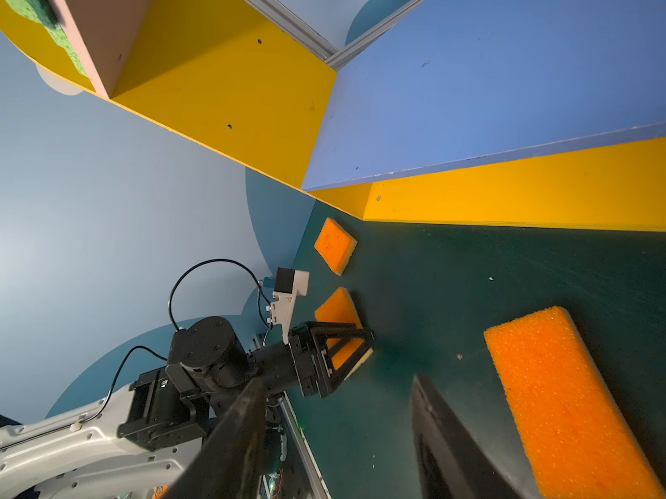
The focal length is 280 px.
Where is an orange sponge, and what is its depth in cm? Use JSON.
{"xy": [583, 452], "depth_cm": 19.8}
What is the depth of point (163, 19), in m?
0.350
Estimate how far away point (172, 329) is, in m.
0.705
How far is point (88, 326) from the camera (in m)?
0.624
